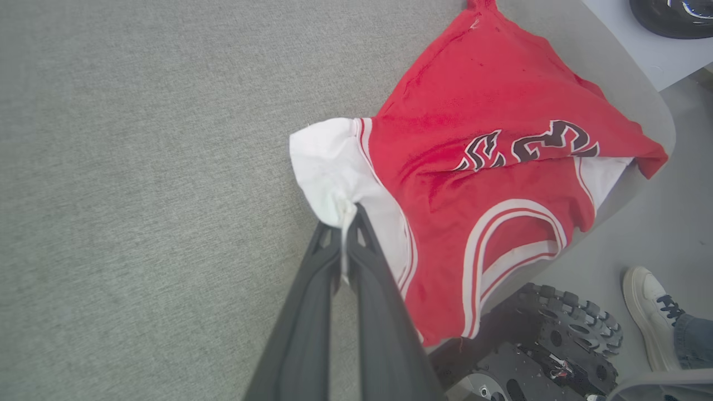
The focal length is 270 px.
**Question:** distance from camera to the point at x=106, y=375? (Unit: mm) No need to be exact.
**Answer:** 145 millimeters

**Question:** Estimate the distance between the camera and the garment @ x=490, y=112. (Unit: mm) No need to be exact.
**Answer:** 256 millimeters

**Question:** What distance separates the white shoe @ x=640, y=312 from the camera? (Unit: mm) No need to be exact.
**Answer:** 674 millimeters

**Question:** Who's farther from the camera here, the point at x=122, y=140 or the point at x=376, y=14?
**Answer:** The point at x=376, y=14

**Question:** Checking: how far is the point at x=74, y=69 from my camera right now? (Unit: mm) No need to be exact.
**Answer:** 192 millimeters

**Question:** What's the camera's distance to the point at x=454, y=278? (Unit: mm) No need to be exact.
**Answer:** 216 millimeters

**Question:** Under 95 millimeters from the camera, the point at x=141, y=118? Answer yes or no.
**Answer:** No

